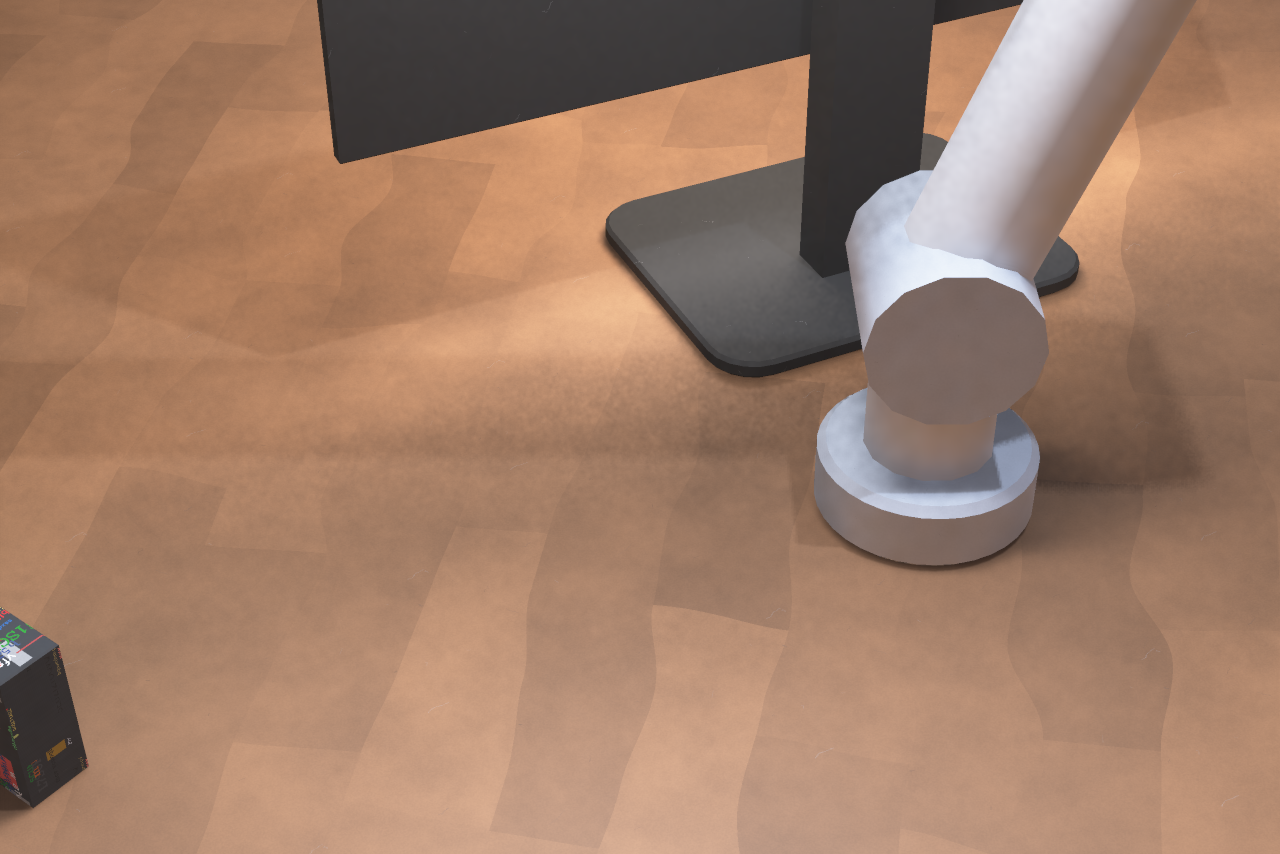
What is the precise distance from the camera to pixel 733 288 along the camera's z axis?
1074mm

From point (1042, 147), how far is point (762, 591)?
0.762 ft

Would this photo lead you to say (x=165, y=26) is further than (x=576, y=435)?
Yes

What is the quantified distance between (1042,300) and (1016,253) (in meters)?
0.25

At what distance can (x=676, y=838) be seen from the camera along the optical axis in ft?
2.61

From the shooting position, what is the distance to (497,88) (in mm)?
958

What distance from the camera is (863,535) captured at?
3.005ft

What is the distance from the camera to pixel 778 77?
1274 mm

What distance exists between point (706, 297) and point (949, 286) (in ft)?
0.83

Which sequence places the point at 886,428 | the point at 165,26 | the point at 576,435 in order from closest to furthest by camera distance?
1. the point at 886,428
2. the point at 576,435
3. the point at 165,26

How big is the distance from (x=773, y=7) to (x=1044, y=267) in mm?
211

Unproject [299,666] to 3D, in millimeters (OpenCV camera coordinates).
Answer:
(-144, 102, 869)

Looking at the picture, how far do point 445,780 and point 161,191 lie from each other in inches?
19.24

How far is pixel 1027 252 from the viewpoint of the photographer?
83.8cm

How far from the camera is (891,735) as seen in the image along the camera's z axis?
0.84 metres

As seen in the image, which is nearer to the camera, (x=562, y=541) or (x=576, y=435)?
(x=562, y=541)

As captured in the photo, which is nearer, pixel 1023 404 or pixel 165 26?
pixel 1023 404

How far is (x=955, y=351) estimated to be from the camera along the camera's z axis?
2.790 feet

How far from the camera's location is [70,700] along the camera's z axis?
31.50 inches

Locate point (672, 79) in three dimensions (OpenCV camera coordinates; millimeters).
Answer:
(16, -169, 999)

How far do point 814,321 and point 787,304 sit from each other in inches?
0.79

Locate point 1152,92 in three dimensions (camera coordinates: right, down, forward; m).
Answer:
(0.314, -0.205, 1.257)

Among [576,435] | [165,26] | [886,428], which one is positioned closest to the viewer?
[886,428]
